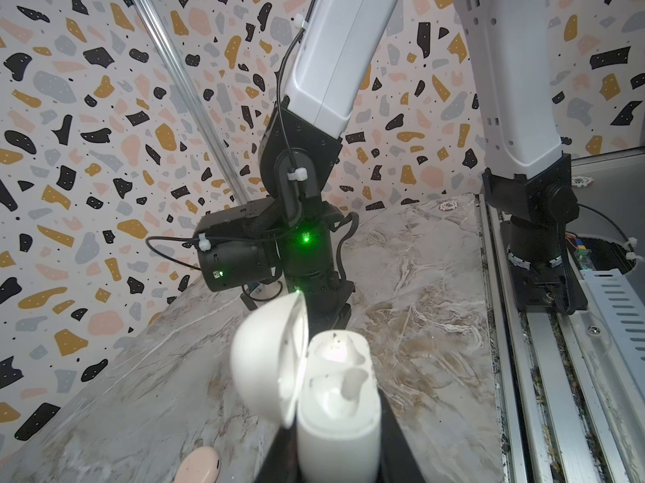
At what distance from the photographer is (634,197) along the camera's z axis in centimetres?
41.9

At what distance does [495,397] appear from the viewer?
10.37 inches

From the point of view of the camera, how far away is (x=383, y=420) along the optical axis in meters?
0.074

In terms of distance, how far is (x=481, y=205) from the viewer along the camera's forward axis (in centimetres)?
55.8

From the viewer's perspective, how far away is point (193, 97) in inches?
32.43

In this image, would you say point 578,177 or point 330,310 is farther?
point 578,177

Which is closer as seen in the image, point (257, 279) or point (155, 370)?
point (257, 279)

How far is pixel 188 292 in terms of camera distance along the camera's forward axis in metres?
0.720

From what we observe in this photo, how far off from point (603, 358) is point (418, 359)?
0.182 metres

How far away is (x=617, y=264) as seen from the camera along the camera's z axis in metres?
0.332

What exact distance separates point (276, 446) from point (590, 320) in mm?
387

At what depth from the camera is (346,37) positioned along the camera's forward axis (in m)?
0.212

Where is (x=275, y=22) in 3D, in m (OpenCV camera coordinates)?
(-0.109, -0.483, 0.674)

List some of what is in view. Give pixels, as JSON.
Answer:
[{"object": "charging case", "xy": [340, 401]}]

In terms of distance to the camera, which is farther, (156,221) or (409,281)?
(156,221)

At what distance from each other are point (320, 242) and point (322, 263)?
0.022 metres

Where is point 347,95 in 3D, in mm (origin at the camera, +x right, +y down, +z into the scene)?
(21, -110, 225)

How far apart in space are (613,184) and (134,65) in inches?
41.68
